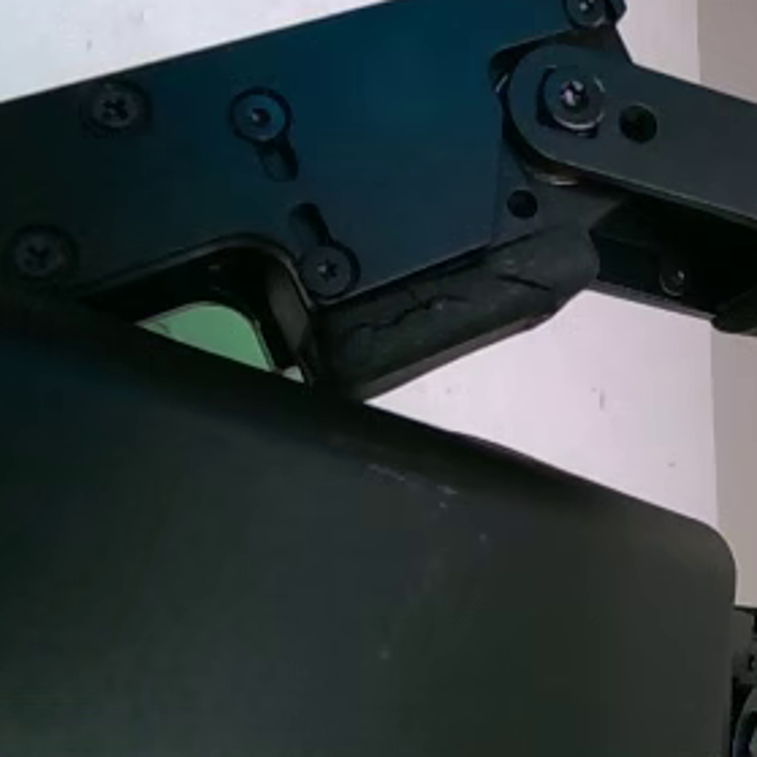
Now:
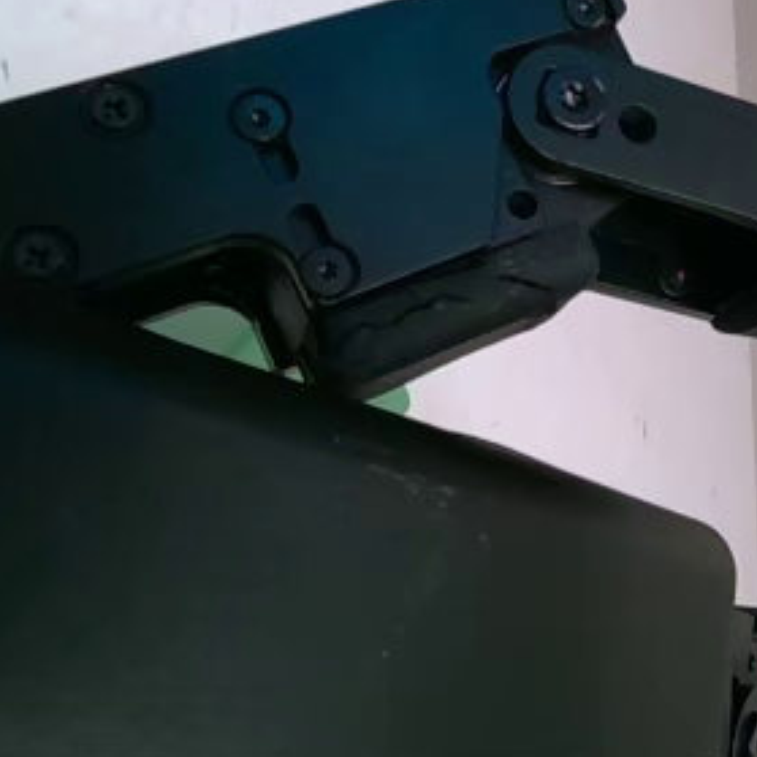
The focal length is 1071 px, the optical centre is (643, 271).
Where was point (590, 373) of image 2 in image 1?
[547, 346]
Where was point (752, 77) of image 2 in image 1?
[717, 57]
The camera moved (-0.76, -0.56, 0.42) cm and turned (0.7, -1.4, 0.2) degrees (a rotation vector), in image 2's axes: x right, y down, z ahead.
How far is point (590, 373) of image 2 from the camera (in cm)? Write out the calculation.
In image 1: (547, 346)
Lens distortion: small
Corrected for the turn = (547, 346) rotated by (-0.7, 1.4, -0.2) degrees = (574, 359)
Parallax in x = 574 - 590 = -16 px
Pixels from centre = 574 - 643 = -69 px
Depth = (focal length * move right - pixels from centre * move ahead) / parallax = (1071 * (-0.76) - (-69) * 0.42) / (-16) = (-813.96 - (-28.98)) / (-16) = -784.98 / (-16) = 49.1 cm
